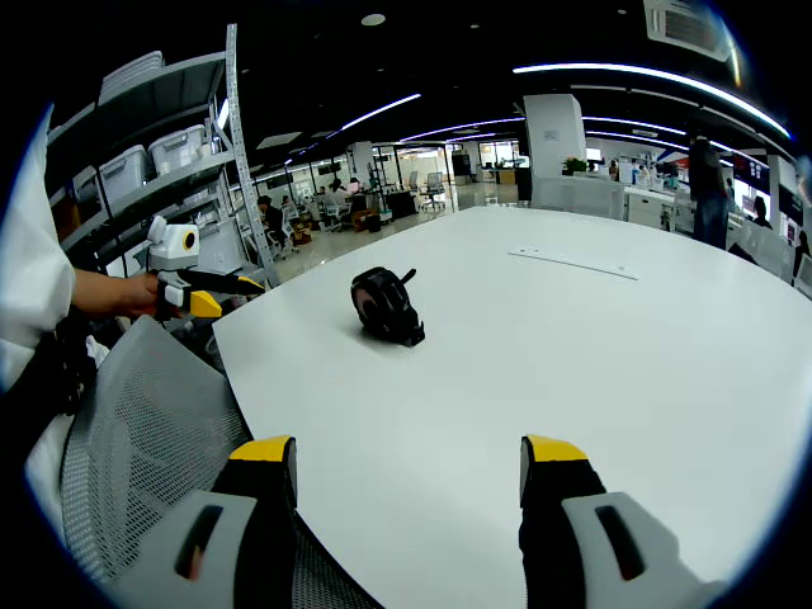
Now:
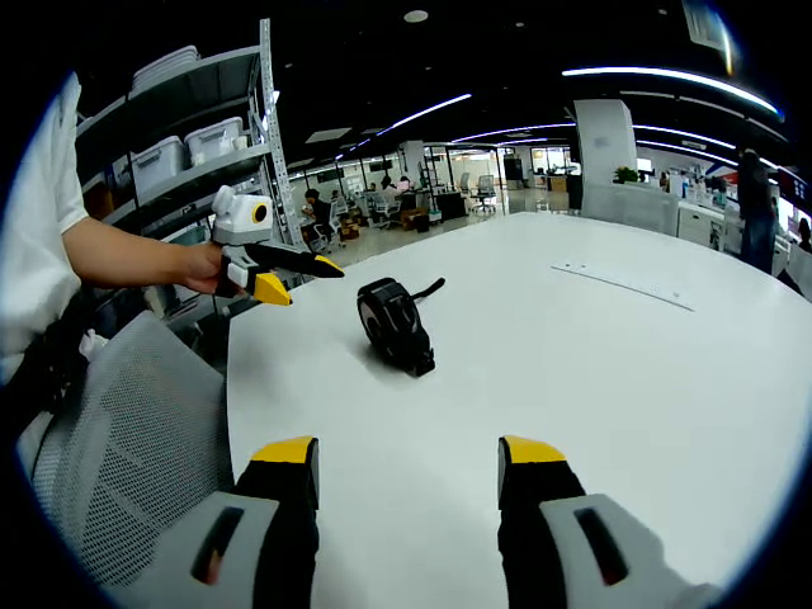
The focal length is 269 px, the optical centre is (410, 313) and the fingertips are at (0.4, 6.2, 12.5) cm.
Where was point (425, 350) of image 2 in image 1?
[415, 325]
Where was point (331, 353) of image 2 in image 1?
[328, 336]
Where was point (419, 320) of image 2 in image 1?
[408, 300]
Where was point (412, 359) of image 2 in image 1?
[407, 332]
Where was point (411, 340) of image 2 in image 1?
[403, 317]
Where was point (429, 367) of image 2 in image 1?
[421, 338]
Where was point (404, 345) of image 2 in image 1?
[397, 322]
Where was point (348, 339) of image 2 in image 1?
[341, 323]
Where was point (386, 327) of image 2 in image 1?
[383, 307]
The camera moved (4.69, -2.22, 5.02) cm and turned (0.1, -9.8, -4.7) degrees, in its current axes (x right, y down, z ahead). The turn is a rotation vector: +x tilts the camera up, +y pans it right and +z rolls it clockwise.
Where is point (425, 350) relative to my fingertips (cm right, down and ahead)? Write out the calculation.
In image 1: (415, 325)
Lens distortion: small
With the camera's turn undone = (415, 325) rotated by (-0.1, 9.8, 4.7) degrees = (461, 328)
Parallax in x = 461 − 425 = 36 px
Pixels from centre = 461 − 410 = 51 px
Depth = (focal length × move right − pixels from centre × move ahead) / parallax = (269 × 4.69 − 51 × 5.02) / 36 = (1261.61 − 256.02) / 36 = 1005.59 / 36 = 27.9 cm
Right of the camera = (x − centre x) × depth / focal length = (425 − 410) × 27.9 / 269 = 1.6 cm
Down from the camera = (y − centre y) × depth / focal length = (350 − 313) × 27.9 / 269 = 3.8 cm
Offset = (right, down, depth) − fingertips = (1.6, 3.8, 27.9) − (0.4, 6.2, 12.5) = (1.2, -2.4, 15.4) cm
Between the fingers? no
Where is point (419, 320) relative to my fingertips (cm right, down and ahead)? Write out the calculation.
In image 1: (408, 300)
Lens distortion: small
With the camera's turn undone = (408, 300) rotated by (-0.1, 9.8, 4.7) degrees = (455, 302)
Parallax in x = 455 − 419 = 36 px
Pixels from centre = 455 − 410 = 45 px
Depth = (focal length × move right − pixels from centre × move ahead) / parallax = (269 × 4.69 − 45 × 5.02) / 36 = (1261.61 − 225.9) / 36 = 1035.71 / 36 = 28.8 cm
Right of the camera = (x − centre x) × depth / focal length = (419 − 410) × 28.8 / 269 = 1.0 cm
Down from the camera = (y − centre y) × depth / focal length = (320 − 313) × 28.8 / 269 = 0.7 cm
Offset = (right, down, depth) − fingertips = (1.0, 0.7, 28.8) − (0.4, 6.2, 12.5) = (0.6, -5.5, 16.3) cm
Between the fingers? no
